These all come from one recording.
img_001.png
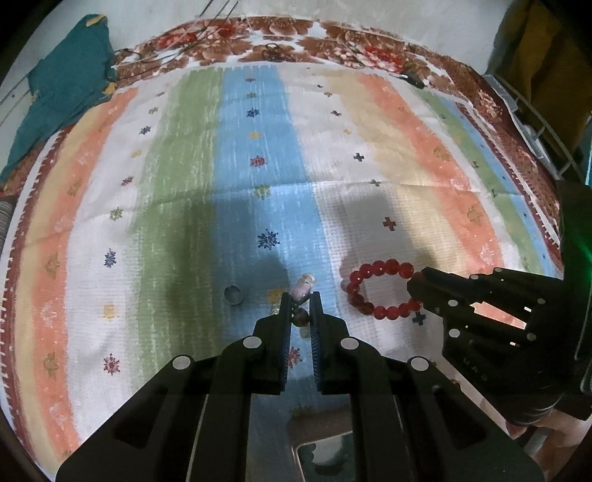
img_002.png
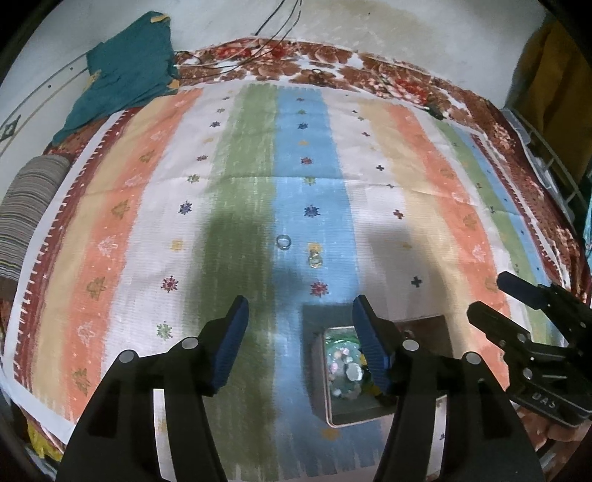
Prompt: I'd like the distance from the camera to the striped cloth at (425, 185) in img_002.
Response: 393 mm.

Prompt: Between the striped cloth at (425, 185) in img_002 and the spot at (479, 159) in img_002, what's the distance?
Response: 389 mm.

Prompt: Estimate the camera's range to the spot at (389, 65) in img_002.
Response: 653 mm.

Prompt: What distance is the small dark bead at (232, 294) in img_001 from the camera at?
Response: 203 mm.

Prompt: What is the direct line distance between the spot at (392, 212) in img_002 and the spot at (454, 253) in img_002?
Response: 136 mm.

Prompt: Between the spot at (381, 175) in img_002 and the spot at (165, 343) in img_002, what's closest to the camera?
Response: The spot at (165, 343) in img_002.

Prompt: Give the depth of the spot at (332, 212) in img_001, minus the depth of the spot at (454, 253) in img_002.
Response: -74 mm.

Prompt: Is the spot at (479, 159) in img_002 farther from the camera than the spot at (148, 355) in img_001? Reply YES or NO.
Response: YES.

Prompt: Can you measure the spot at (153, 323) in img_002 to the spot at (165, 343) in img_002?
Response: 28 mm.

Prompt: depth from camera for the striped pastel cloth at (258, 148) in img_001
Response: 285 mm.

